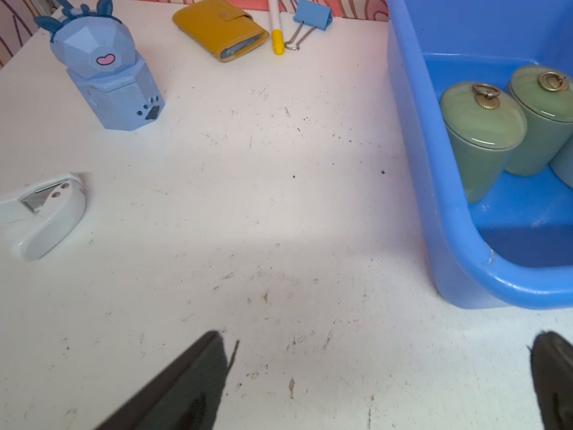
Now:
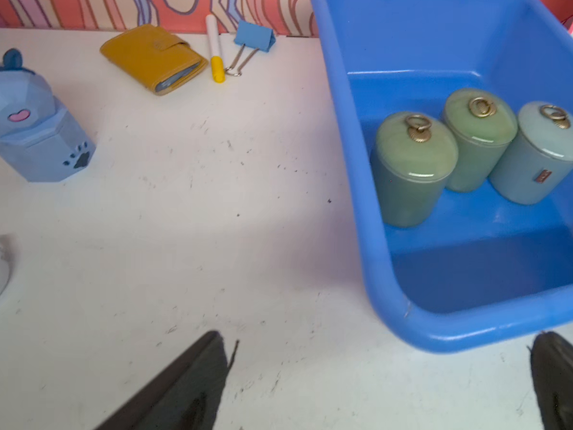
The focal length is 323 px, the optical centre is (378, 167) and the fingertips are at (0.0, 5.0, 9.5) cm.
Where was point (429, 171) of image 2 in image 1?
[496, 140]
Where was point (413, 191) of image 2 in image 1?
[475, 163]
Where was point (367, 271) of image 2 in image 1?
[444, 219]
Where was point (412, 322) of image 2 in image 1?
[495, 270]
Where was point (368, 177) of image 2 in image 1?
[443, 130]
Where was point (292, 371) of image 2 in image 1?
[344, 331]
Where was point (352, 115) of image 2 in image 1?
[424, 73]
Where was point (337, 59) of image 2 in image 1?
[407, 24]
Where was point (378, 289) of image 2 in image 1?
[456, 235]
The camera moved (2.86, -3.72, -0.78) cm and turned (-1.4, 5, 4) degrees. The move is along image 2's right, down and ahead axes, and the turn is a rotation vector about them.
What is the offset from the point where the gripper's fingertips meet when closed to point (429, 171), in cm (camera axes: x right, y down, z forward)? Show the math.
In image 1: (496, 140)
Lens distortion: small
With the camera's turn undone = (496, 140) rotated by (1.4, -5, -4) degrees = (463, 126)
Parallax in y = 126 − 171 = -45 px
Pixels from centre = 126 − 167 = -41 px
Depth = (focal length × move down − pixels from centre × move ahead) ÷ parallax = (323 × (-3.72) − (-41) × (-0.78)) ÷ (-45) = (-1201.56 − 31.98) ÷ (-45) = -1233.54 ÷ (-45) = 27.4 cm
Right of the camera = (x − centre x) × depth ÷ focal length = (429 − 378) × 27.4 ÷ 323 = 4.3 cm
Down from the camera = (y − centre y) × depth ÷ focal length = (171 − 167) × 27.4 ÷ 323 = 0.3 cm
From the fingertips = (right, down, depth) − fingertips = (4.3, 0.3, 27.4) − (0.0, 5.0, 9.5) = (4.3, -4.7, 17.9) cm
Between the fingers? no
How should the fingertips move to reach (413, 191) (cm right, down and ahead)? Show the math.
In image 1: (475, 163)
Lens distortion: small
With the camera's turn undone = (475, 163) rotated by (1.4, -5, -4) degrees = (444, 150)
Parallax in y = 150 − 191 = -41 px
Pixels from centre = 150 − 167 = -17 px
Depth = (focal length × move down − pixels from centre × move ahead) ÷ parallax = (323 × (-3.72) − (-17) × (-0.78)) ÷ (-41) = (-1201.56 − 13.26) ÷ (-41) = -1214.82 ÷ (-41) = 29.6 cm
Right of the camera ≈ 3.2 cm
Down from the camera ≈ 2.0 cm
From the fingertips = (right, down, depth) − fingertips = (3.2, 2.0, 29.6) − (0.0, 5.0, 9.5) = (3.2, -3.0, 20.1) cm
Between the fingers? no
